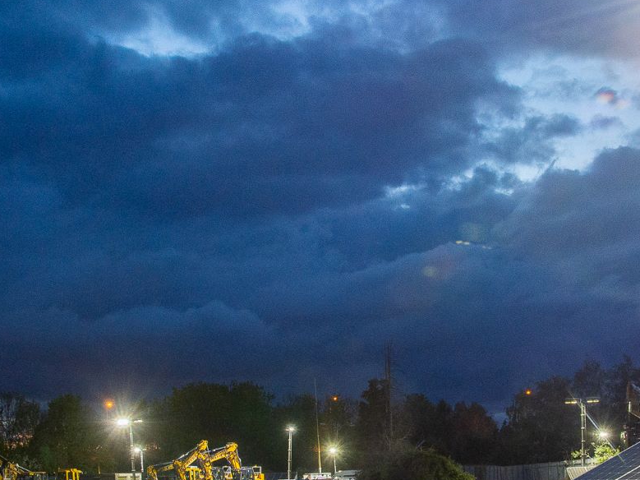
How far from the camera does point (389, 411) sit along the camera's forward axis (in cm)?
6934

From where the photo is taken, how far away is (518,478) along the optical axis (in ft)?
226

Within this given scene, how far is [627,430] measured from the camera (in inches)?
858

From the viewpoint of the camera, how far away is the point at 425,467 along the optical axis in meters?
53.4

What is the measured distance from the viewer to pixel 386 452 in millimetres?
61757

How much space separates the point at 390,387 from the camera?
72136 millimetres

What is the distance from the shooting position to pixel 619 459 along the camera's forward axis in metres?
14.5

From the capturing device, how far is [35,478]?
68458mm

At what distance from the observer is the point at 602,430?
46.0 meters

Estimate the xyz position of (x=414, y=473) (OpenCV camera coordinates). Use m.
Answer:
(5.30, 13.07, 54.02)

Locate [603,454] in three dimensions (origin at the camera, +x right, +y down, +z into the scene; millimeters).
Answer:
(10763, 8179, 36306)

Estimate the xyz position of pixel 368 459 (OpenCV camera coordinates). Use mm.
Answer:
(3259, 14692, 64527)
